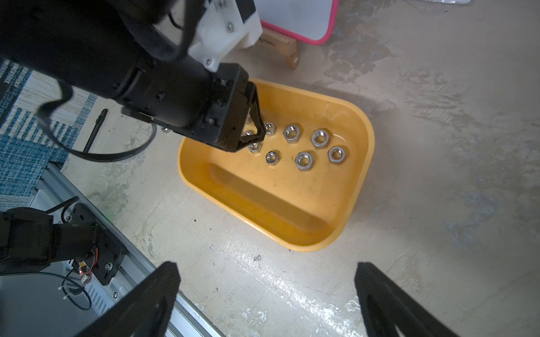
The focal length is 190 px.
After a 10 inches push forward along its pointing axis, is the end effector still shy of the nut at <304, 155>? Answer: nope
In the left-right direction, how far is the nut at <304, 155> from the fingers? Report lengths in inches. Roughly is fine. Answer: 2 inches to the right
